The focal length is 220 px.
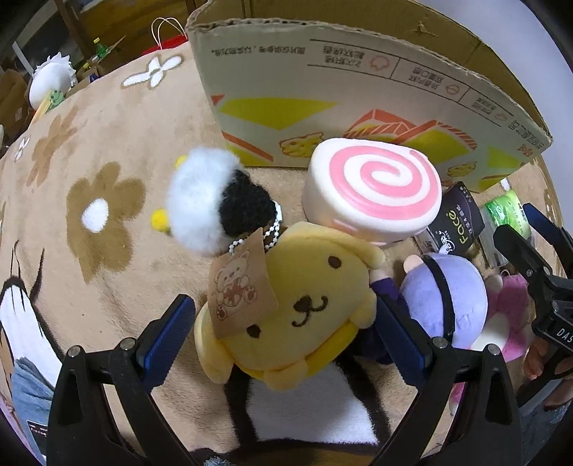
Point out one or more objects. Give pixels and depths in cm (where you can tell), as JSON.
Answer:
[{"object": "pink swirl roll", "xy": [376, 190], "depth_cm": 9.8}, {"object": "cardboard box", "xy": [322, 90], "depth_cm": 8.1}, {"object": "pink plush", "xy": [509, 315]}, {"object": "purple plush", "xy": [448, 290], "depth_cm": 9.2}, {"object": "yellow dog plush", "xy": [297, 308], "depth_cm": 8.7}, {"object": "beige flower blanket", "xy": [107, 151], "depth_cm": 16.5}]

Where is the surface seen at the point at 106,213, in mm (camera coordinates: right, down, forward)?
(-154, -18, 145)

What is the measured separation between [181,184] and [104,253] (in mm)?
108

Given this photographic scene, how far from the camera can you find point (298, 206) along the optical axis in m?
0.15

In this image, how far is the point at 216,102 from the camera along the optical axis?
0.09m

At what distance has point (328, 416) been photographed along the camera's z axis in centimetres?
11.1

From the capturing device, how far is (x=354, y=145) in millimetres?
106

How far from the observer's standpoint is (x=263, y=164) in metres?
0.15

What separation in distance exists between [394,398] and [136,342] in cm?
16.5

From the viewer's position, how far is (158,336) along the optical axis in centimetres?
7.0

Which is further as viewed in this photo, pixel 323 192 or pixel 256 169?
pixel 256 169

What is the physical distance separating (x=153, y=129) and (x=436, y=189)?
0.24 m

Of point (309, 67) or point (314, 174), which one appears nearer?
point (309, 67)

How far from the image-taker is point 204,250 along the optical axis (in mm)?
118

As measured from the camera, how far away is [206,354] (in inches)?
3.52

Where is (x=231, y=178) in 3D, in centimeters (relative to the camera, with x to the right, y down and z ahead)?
(-2.7, -2.9, 11.0)

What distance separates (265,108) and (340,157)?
1.76 inches
